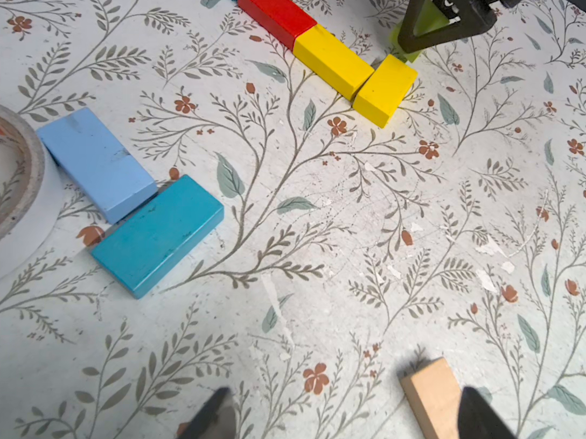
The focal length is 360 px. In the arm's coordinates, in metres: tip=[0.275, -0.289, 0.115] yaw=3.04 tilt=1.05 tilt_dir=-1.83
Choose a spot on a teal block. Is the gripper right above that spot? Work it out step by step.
Teal block: at (157, 236)
Spot straight below the gripper: (290, 422)
Offset right in the image ≈ -0.076 m
Offset up in the image ≈ 0.076 m
Image right, in the arm's axes = (cos(yaw), sin(yaw)) = (cos(3.04), sin(3.04)) = (-0.995, 0.101)
Image up, in the arm's axes = (-sin(yaw), cos(yaw)) = (-0.101, -0.995)
Move = offset right · image right + offset up · image up = -0.076 · (-0.995, 0.101) + 0.076 · (-0.101, -0.995) = (0.068, -0.083) m
New position = tip + move = (0.275, -0.289) + (0.068, -0.083) = (0.343, -0.372) m
Distance to move = √(0.068² + (-0.083)²) = 0.107 m
Lined up (within 0.02 m)? 0.107 ≥ 0.02, so no
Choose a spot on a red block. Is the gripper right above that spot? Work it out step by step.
Red block: at (265, 3)
Spot straight below the gripper: (290, 422)
Offset right in the image ≈ -0.044 m
Offset up in the image ≈ 0.269 m
Image right, in the arm's axes = (cos(yaw), sin(yaw)) = (cos(3.04), sin(3.04)) = (-0.995, 0.101)
Image up, in the arm's axes = (-sin(yaw), cos(yaw)) = (-0.101, -0.995)
Move = offset right · image right + offset up · image up = -0.044 · (-0.995, 0.101) + 0.269 · (-0.101, -0.995) = (0.017, -0.272) m
New position = tip + move = (0.275, -0.289) + (0.017, -0.272) = (0.292, -0.561) m
Distance to move = √(0.017² + (-0.272)²) = 0.273 m
Lined up (within 0.02 m)? 0.273 ≥ 0.02, so no
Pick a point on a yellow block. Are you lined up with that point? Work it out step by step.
Yellow block: at (322, 52)
Spot straight below the gripper: (290, 422)
Offset right in the image ≈ 0.003 m
Offset up in the image ≈ 0.233 m
Image right, in the arm's axes = (cos(yaw), sin(yaw)) = (cos(3.04), sin(3.04)) = (-0.995, 0.101)
Image up, in the arm's axes = (-sin(yaw), cos(yaw)) = (-0.101, -0.995)
Move = offset right · image right + offset up · image up = 0.003 · (-0.995, 0.101) + 0.233 · (-0.101, -0.995) = (-0.027, -0.232) m
New position = tip + move = (0.275, -0.289) + (-0.027, -0.232) = (0.248, -0.521) m
Distance to move = √((-0.027)² + (-0.232)²) = 0.234 m
Lined up (within 0.02 m)? 0.234 ≥ 0.02, so no
